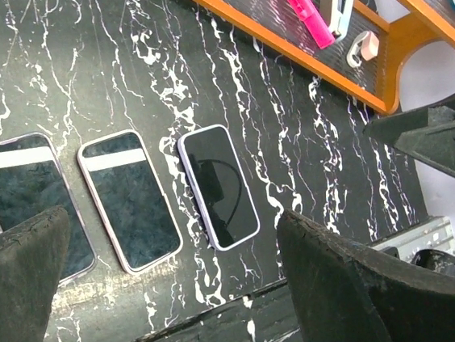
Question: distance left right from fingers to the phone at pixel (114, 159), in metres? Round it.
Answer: left 0.07 metres

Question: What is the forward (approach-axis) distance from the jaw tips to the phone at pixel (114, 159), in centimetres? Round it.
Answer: 17 centimetres

